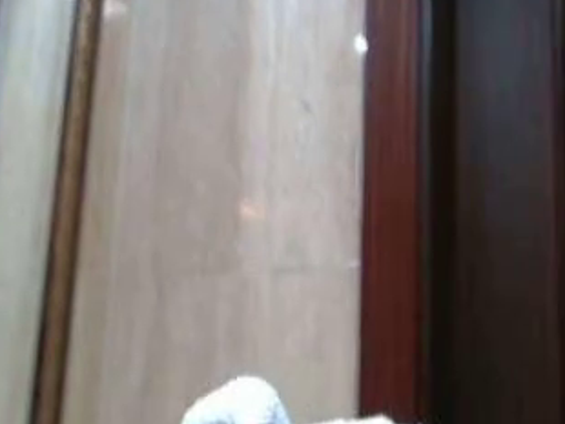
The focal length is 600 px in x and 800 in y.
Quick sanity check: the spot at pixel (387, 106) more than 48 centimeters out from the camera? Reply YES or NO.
YES.
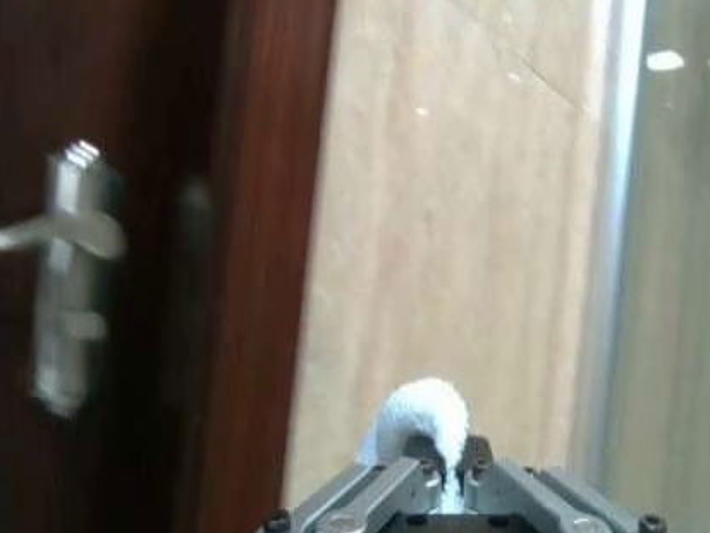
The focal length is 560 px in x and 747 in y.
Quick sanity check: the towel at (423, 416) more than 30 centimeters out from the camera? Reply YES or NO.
NO.
